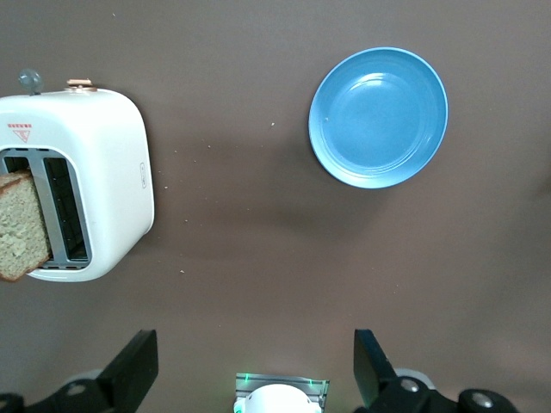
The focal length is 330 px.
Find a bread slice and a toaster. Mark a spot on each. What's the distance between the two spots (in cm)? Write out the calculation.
Bread slice: pixel (23, 236), depth ~ 36.5 cm
Toaster: pixel (79, 138), depth ~ 35.0 cm
Gap in the image plane ~ 12.7 cm
Depth gap = 36.5 - 35.0 = 1.5 cm
Straight-line distance = sqrt(gap in the image plane**2 + depth gap**2) = sqrt(12.7**2 + 1.5**2) = 12.8 cm
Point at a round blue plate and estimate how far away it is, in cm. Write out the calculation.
Pixel: (377, 122)
Edges: (378, 48), (378, 188)
Size in pixels = 188 - 48 = 140 px
Physical size ~ 19.6 cm
Distance from the camera = focal length * physical size / size in pixels = 330 * 19.6 / 140 = 46.2 cm
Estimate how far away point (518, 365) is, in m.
0.678
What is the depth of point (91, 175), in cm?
36.7
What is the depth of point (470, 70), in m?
0.472
